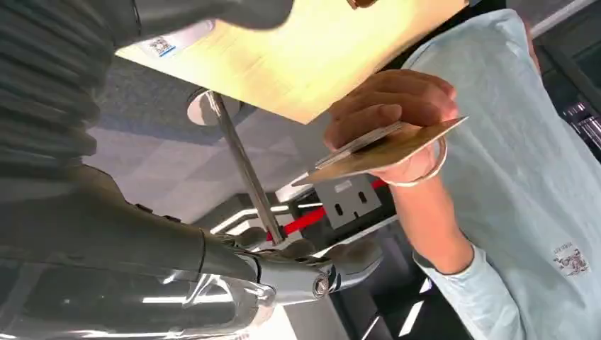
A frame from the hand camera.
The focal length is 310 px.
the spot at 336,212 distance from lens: 114.4cm.
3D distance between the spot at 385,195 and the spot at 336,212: 19.3cm.
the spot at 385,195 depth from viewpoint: 114.5cm.
